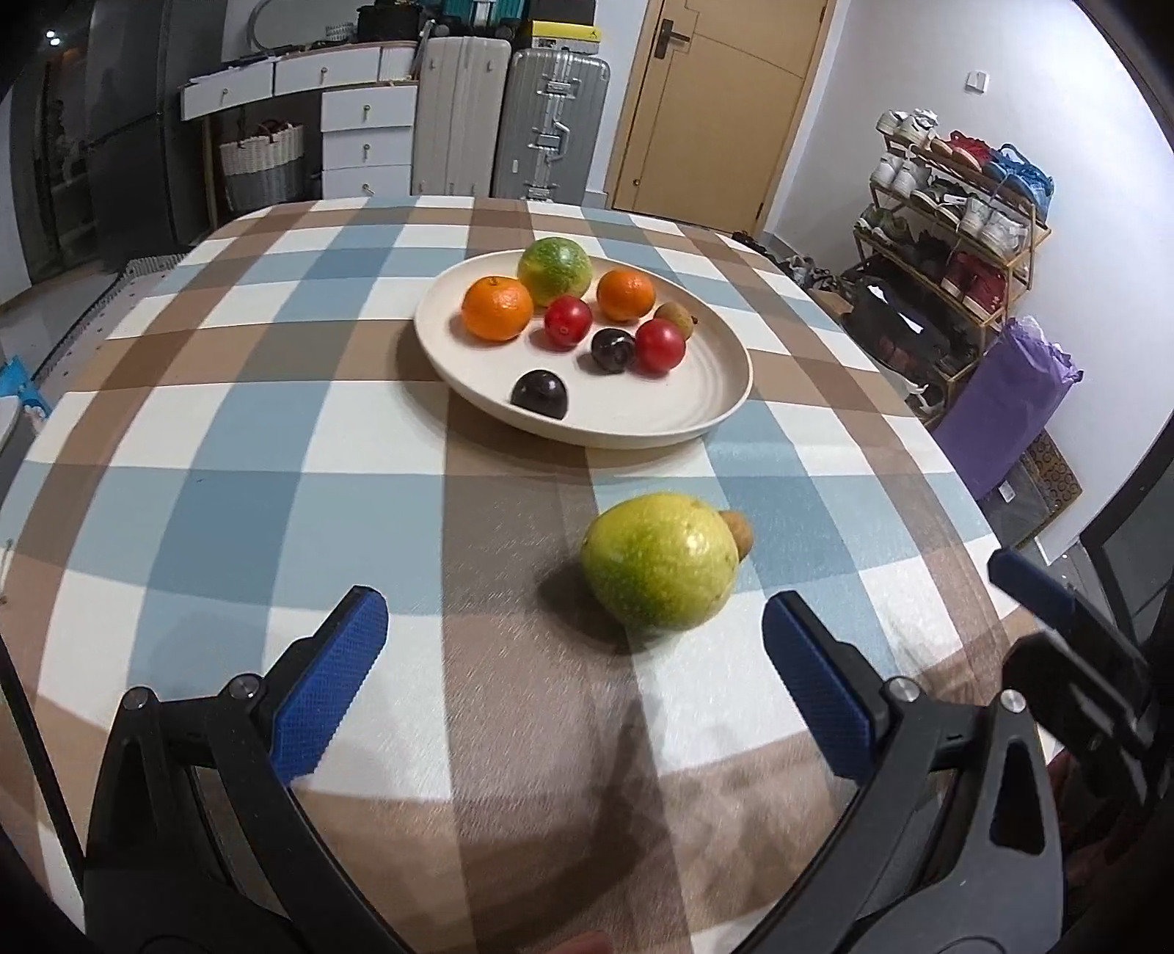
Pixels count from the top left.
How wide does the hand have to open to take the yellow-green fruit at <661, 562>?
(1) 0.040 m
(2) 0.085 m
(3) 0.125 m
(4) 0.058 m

4

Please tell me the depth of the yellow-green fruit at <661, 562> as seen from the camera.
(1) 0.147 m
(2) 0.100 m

1

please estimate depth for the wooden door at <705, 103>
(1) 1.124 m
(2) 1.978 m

2

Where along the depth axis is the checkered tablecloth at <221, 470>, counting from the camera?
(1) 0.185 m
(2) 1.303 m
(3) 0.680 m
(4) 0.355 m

1

